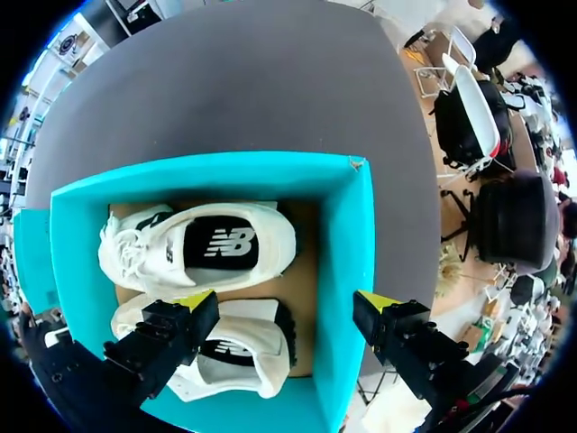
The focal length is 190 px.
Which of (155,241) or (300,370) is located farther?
(300,370)

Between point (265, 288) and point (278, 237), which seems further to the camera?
point (265, 288)

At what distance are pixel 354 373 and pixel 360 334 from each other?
4.3 centimetres

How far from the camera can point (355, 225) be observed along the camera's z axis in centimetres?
12.7

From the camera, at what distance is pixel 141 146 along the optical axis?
239mm

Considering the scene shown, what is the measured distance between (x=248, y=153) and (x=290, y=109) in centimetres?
19.3

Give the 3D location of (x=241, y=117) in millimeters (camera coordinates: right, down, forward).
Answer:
(-68, -154, 249)

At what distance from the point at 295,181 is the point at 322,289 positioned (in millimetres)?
137

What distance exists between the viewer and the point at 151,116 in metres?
0.24

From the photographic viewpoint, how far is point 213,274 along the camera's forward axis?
0.587 feet

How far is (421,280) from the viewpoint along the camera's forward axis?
0.853 ft

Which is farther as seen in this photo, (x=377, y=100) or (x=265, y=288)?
(x=377, y=100)

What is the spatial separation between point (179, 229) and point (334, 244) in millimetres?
139

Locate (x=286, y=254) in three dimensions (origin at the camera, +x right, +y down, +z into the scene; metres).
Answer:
(0.000, 0.027, 0.150)

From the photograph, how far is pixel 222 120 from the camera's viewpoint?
0.812 feet

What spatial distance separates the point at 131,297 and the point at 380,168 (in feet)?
1.52

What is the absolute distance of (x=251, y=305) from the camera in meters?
0.22

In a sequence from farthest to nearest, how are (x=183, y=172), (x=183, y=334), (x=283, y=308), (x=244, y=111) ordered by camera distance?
(x=244, y=111)
(x=283, y=308)
(x=183, y=172)
(x=183, y=334)

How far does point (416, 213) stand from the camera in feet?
0.85

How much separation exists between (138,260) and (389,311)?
0.687 feet

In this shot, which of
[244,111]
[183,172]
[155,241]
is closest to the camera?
[183,172]

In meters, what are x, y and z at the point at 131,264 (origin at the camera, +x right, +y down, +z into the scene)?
(-0.162, 0.045, 0.146)

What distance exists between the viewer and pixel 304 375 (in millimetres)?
235
